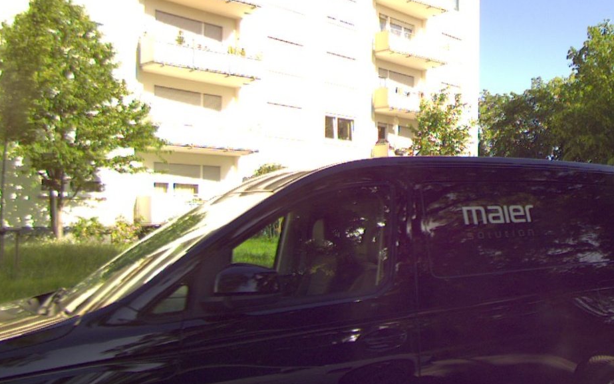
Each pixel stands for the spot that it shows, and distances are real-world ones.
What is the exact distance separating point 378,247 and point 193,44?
75.7ft

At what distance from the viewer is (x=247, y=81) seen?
1117 inches

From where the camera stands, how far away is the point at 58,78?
18.9m

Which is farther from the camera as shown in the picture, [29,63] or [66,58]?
[66,58]

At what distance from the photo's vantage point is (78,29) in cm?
2135

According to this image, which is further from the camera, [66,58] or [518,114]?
[518,114]

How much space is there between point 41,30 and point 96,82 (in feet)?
21.2

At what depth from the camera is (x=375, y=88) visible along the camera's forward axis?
33.0 metres

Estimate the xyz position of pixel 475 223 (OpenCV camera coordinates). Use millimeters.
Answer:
(885, 160, 3353)

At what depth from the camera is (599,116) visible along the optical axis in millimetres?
37118

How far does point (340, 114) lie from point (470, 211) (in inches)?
1246

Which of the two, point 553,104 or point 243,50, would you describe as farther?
point 553,104

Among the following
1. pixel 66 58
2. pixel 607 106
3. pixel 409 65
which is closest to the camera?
pixel 66 58

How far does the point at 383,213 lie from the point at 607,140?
129 ft

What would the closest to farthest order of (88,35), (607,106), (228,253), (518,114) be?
(228,253) < (88,35) < (607,106) < (518,114)

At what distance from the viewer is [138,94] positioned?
71.3 ft

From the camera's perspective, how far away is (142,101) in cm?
2087

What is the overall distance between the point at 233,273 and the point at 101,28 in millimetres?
23398

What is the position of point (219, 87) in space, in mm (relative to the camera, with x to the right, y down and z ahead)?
(-3426, -4095, 27917)

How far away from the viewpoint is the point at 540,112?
140ft

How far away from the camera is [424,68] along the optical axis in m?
36.2

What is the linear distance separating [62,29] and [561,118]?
3172 centimetres

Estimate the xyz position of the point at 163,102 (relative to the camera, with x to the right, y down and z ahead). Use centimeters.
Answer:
(-530, -326, 2642)
